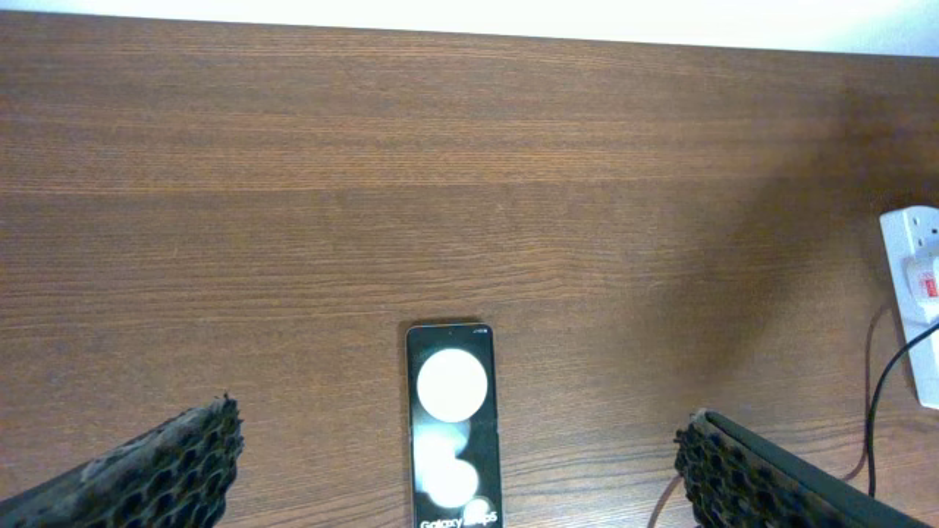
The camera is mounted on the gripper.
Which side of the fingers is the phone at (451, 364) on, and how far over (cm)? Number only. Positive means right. -1.5
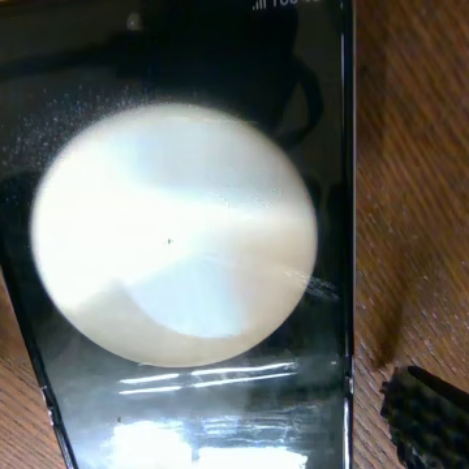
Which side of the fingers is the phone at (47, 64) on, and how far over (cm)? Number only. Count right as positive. -2.8
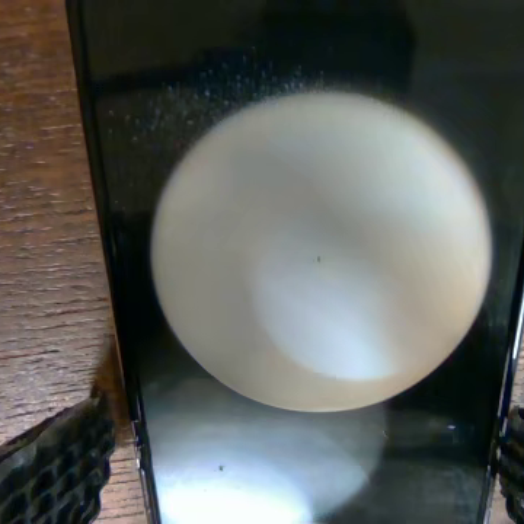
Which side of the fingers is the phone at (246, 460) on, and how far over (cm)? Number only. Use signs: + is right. -1.2
